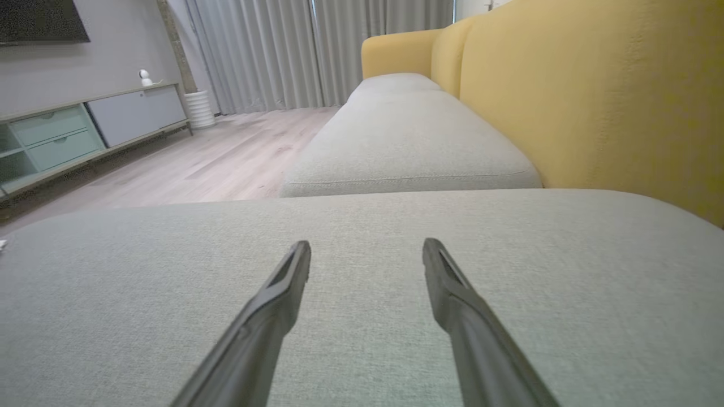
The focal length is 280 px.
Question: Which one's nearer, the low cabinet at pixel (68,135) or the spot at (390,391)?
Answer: spot at (390,391)

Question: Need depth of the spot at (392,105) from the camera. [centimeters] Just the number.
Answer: 102.2

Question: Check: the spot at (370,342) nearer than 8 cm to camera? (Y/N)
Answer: N

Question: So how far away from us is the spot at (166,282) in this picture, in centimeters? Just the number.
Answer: 25.7

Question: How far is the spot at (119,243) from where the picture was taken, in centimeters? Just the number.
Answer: 33.4

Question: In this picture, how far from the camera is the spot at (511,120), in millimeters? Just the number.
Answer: 735

